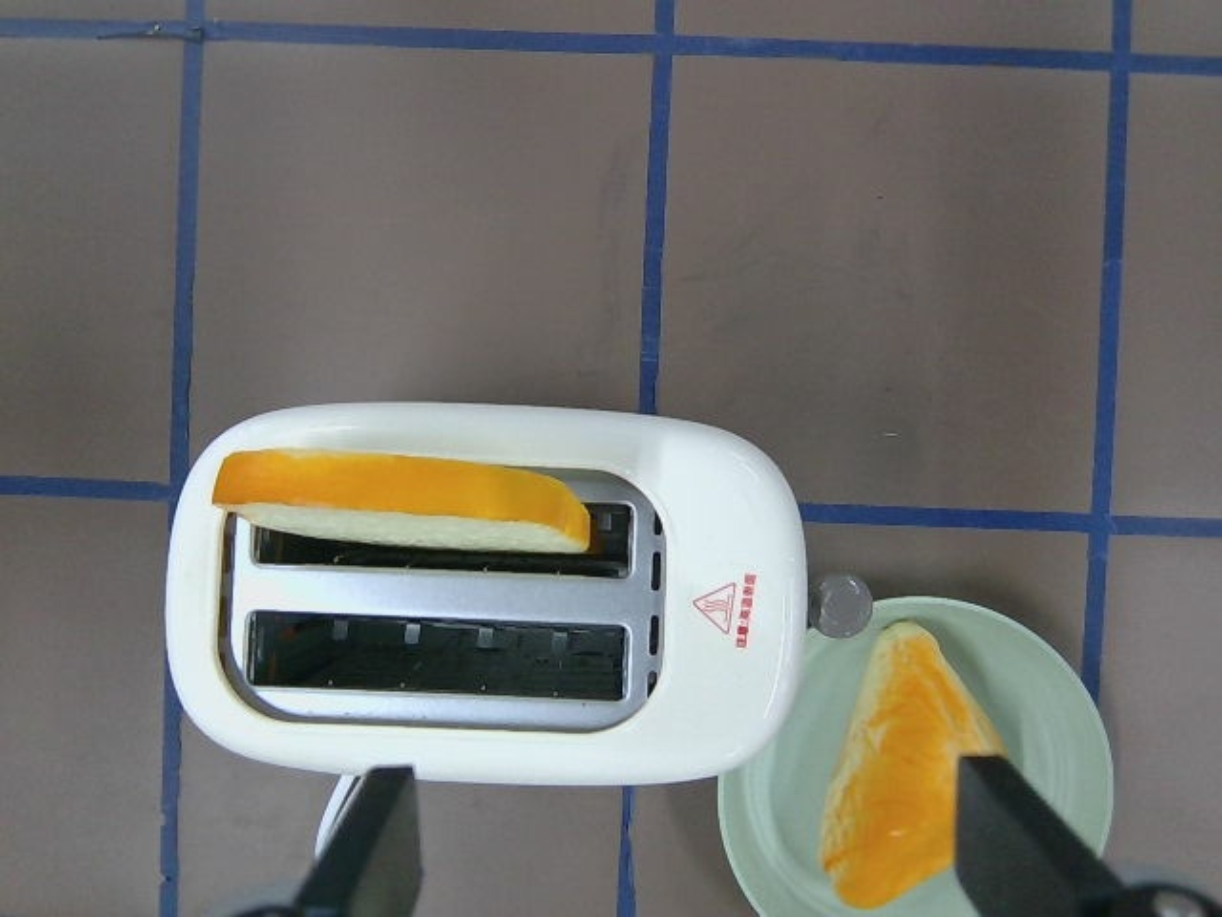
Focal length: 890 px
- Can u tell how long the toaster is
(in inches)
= 8.6
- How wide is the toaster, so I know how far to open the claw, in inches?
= 5.0
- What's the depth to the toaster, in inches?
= 12.0
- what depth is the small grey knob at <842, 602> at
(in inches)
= 12.8
